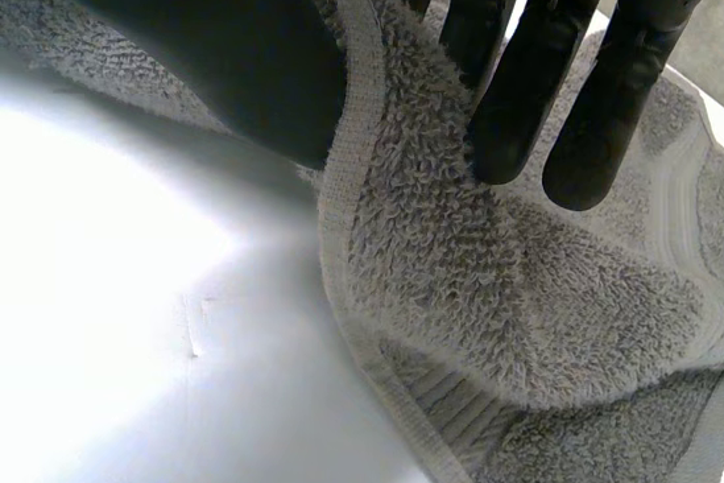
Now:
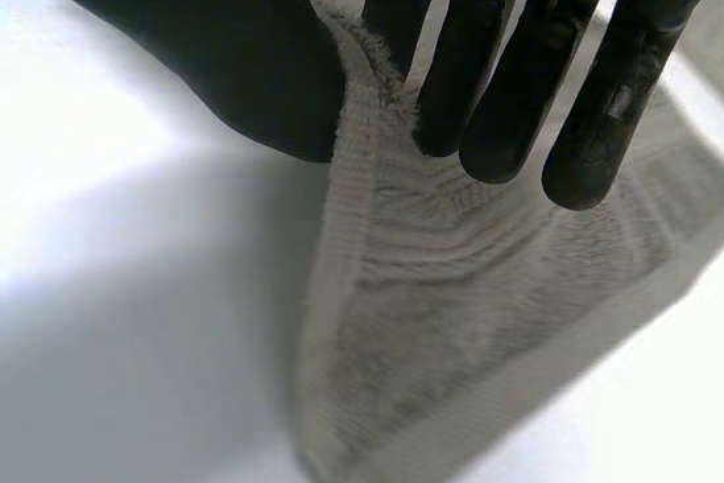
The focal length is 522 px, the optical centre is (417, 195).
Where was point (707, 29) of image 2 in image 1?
out of view
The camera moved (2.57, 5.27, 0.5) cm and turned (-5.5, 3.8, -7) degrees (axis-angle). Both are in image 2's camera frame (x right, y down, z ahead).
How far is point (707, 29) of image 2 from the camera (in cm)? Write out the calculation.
Match in image 1: out of view, so can't triangulate
Depth ≈ 57.3 cm
